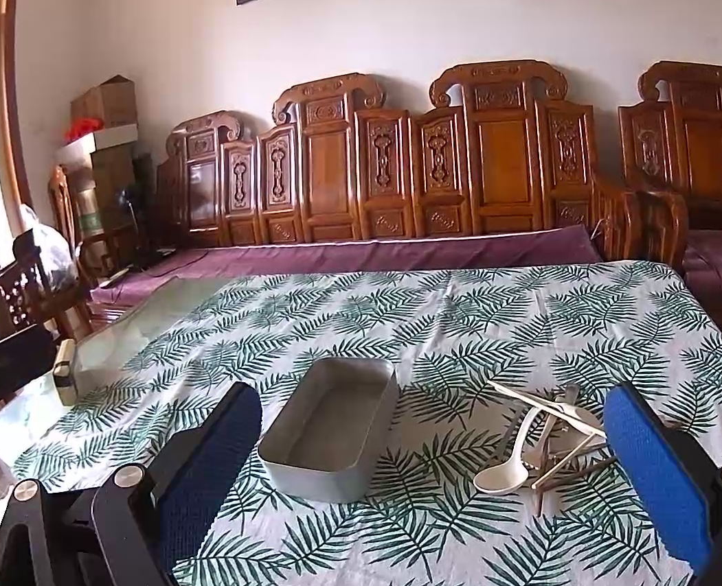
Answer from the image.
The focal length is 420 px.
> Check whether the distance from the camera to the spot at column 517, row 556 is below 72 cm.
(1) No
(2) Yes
(2) Yes
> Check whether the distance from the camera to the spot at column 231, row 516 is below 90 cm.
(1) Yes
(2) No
(1) Yes
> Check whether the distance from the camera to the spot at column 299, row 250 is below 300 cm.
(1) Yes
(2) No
(1) Yes
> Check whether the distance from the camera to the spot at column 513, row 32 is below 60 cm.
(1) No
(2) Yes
(1) No
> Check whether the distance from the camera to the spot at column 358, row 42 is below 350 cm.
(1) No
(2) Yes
(2) Yes
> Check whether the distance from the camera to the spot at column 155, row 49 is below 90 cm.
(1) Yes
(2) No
(2) No
